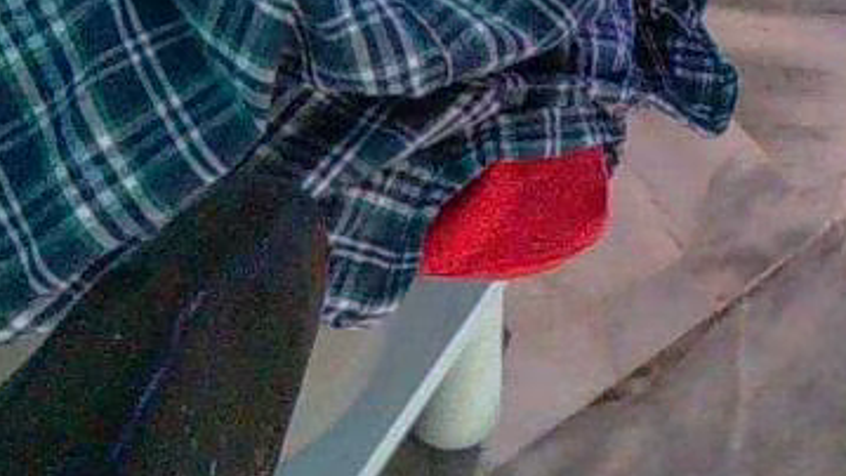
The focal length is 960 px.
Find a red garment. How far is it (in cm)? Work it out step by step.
Position in the image: (526, 215)
Endpoints: (429, 232), (606, 205)
Apparent size = √((606 - 429)² + (232 - 205)²) = 179 px
Actual size ≈ 4.6 cm
Depth = focal length × actual size / apparent size = 960 × 4.6 / 179 = 24.7 cm
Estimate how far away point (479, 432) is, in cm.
81.2
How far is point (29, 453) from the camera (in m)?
0.060
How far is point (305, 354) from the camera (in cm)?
9.8
